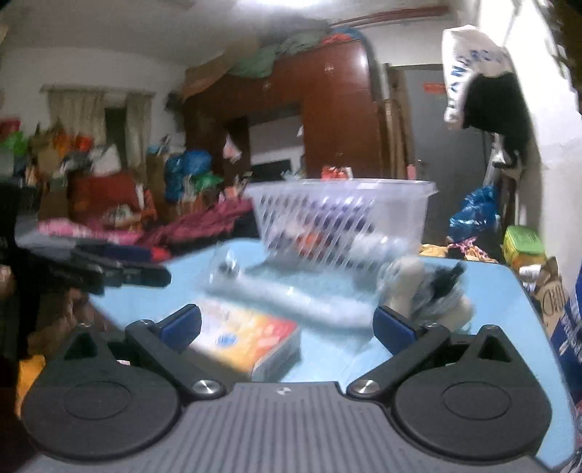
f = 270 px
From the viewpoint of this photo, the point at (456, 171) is 221.5cm away.
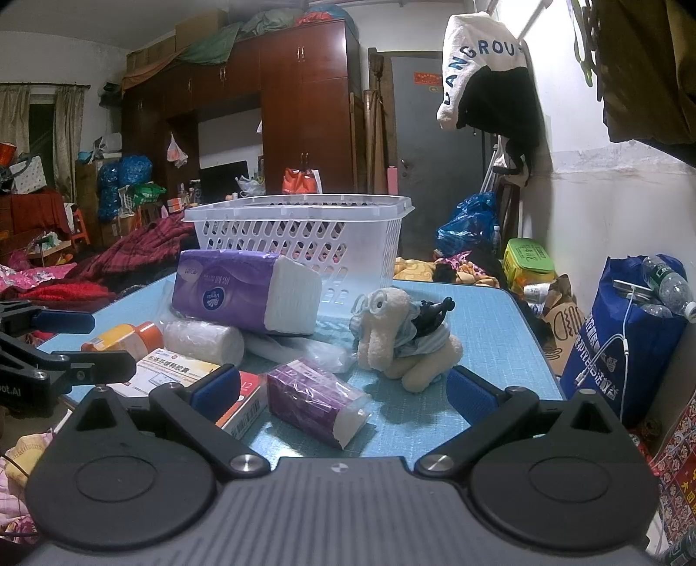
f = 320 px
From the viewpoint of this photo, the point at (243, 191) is 276.6cm away.
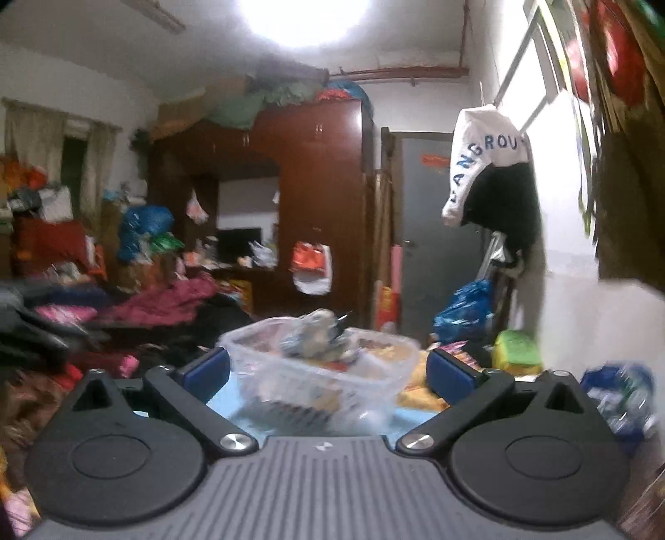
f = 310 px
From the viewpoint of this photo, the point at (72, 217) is 229.3cm away.
